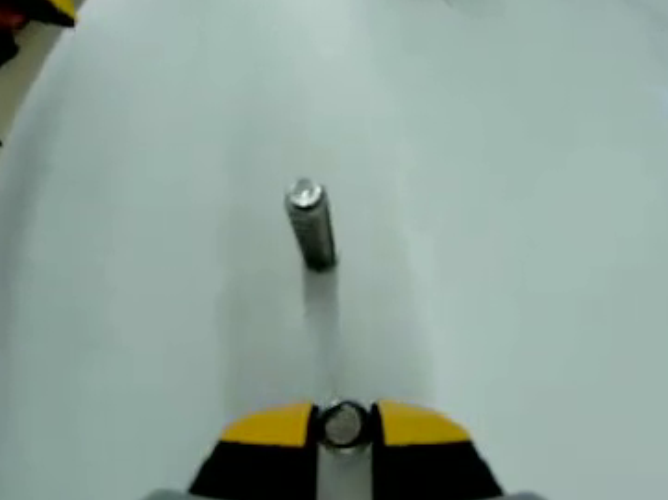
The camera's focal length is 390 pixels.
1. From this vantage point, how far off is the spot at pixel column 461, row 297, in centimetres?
About 16.9 centimetres.
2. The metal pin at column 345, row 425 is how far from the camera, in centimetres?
About 10.5 centimetres.
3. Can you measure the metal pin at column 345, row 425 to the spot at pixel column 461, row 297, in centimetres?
About 9.0 centimetres.
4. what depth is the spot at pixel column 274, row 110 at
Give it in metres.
About 0.225 metres.
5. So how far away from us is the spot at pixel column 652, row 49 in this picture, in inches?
About 9.5 inches.
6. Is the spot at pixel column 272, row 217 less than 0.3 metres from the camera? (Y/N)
Y.
